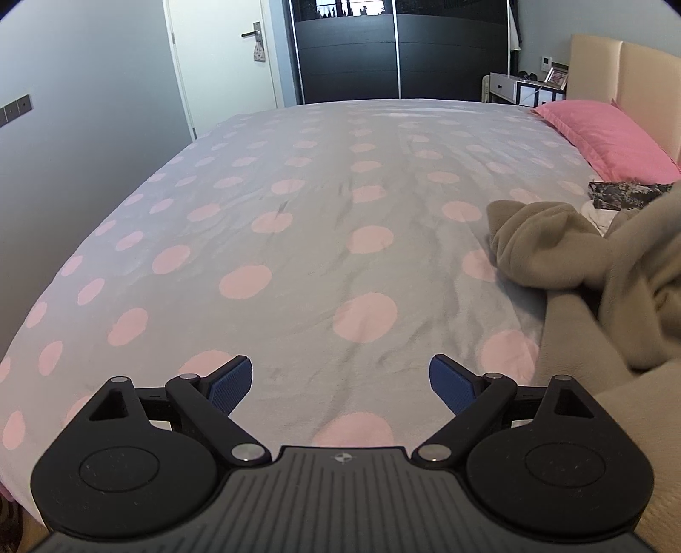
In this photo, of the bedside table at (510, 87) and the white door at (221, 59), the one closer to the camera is the bedside table.
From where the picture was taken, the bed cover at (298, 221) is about 527 mm away.
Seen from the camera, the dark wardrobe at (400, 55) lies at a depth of 1884 mm.
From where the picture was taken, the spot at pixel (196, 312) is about 383 mm away.
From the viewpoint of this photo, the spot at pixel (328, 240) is 476 mm away.
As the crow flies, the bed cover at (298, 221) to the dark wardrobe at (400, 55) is 2148 mm.
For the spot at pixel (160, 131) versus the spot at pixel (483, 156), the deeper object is the spot at pixel (160, 131).
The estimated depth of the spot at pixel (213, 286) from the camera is 417 mm.
